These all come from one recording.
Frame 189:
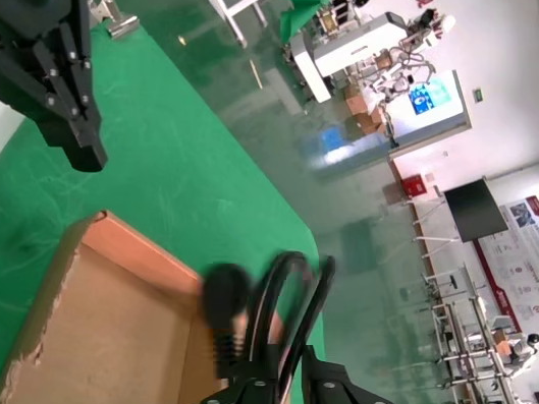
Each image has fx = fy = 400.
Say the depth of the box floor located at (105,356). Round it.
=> about 0.3 m
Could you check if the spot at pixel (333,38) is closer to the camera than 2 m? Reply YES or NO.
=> NO
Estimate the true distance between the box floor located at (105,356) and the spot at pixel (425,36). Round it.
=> about 4.3 m
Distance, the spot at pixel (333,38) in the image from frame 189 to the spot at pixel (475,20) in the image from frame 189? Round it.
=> about 2.6 m
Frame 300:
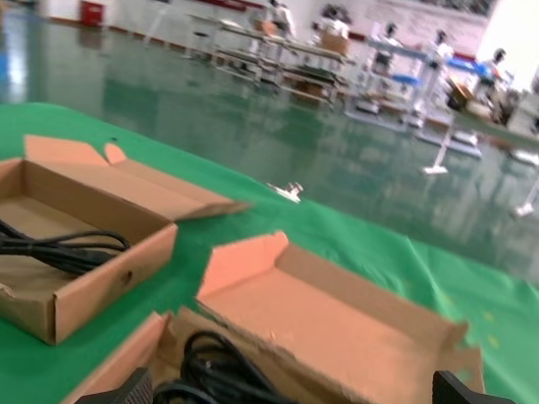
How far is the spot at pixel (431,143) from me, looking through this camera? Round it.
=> about 4.2 m
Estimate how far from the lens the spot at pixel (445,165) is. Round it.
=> about 3.6 m
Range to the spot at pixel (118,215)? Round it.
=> about 0.5 m
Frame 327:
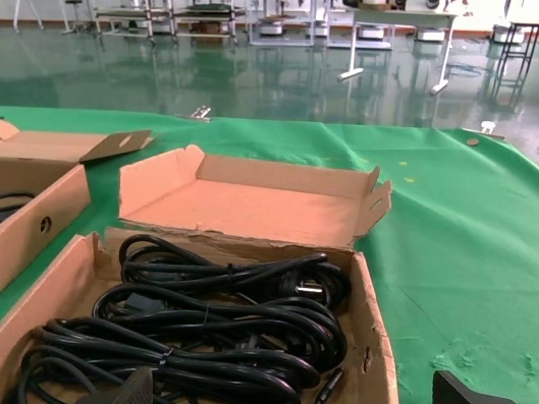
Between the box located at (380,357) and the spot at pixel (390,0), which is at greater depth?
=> the spot at pixel (390,0)
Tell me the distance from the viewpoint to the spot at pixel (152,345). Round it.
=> about 0.3 m
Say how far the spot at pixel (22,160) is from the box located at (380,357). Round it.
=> about 0.5 m
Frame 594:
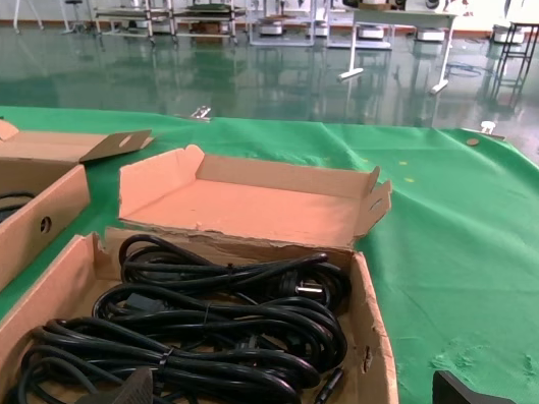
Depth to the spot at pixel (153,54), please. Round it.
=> about 4.3 m
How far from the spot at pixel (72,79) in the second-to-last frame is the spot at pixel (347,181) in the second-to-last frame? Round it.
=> about 3.7 m
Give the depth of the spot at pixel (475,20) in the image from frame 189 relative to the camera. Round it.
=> about 5.4 m
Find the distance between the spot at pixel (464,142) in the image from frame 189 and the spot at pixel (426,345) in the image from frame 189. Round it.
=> about 3.5 m
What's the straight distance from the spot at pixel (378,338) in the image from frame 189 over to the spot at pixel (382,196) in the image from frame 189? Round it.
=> about 2.7 m
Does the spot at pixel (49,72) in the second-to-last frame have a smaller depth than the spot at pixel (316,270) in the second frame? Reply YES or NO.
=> NO
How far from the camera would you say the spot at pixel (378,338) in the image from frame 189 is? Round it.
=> about 3.2 m
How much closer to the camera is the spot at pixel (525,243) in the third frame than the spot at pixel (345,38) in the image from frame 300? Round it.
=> 4.0 m
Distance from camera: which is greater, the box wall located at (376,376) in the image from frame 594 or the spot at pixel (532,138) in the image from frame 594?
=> the spot at pixel (532,138) in the image from frame 594
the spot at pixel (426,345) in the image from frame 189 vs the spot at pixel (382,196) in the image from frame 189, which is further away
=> the spot at pixel (382,196) in the image from frame 189
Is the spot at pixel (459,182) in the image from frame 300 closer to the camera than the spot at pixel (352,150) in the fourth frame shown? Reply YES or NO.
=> NO
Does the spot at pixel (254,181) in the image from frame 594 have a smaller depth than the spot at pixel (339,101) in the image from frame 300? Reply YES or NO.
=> YES
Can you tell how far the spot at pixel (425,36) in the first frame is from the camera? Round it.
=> about 3.9 m
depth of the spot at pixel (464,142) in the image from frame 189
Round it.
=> about 6.3 m
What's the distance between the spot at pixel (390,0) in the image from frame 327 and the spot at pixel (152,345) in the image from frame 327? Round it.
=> about 3.0 m
